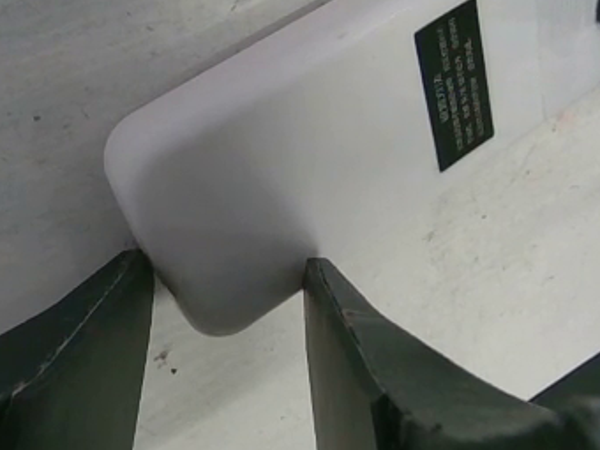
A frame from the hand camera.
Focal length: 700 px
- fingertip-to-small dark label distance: 66 mm
